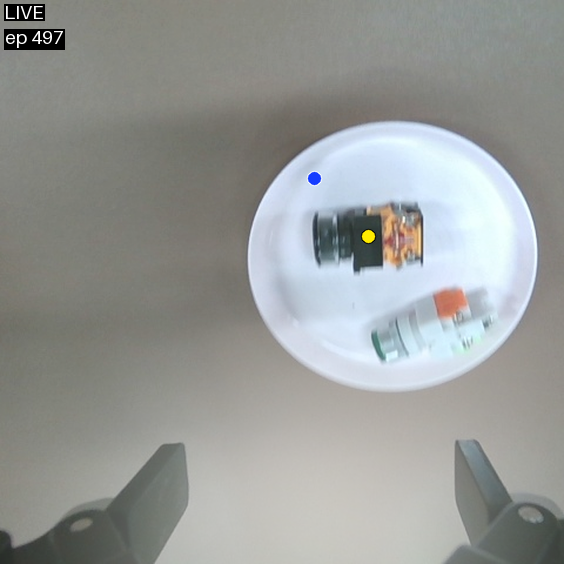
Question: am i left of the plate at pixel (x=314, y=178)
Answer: no

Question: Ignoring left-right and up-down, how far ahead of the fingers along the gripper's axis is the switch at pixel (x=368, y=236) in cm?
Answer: approximately 11.7 cm

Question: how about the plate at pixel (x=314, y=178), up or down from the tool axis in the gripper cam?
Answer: up

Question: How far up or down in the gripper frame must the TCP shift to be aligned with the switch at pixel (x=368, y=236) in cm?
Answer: up 7.5 cm

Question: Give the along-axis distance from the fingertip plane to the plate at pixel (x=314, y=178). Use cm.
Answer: approximately 13.2 cm

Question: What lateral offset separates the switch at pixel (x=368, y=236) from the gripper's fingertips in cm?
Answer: right 2.3 cm

